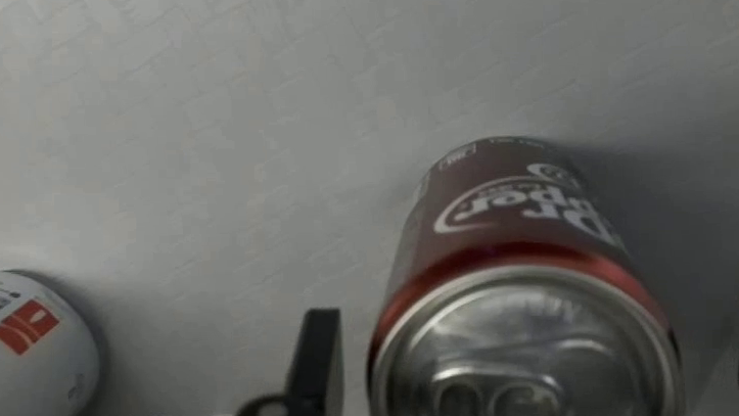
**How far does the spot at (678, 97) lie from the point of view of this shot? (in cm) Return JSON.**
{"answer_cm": 20.9}

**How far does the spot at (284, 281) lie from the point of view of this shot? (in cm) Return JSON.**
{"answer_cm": 24.0}

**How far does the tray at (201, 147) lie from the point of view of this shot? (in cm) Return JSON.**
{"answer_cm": 23.1}

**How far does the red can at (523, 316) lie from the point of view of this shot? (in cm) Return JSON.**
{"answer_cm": 12.5}

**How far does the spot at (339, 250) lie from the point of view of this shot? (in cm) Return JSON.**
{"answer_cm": 23.5}

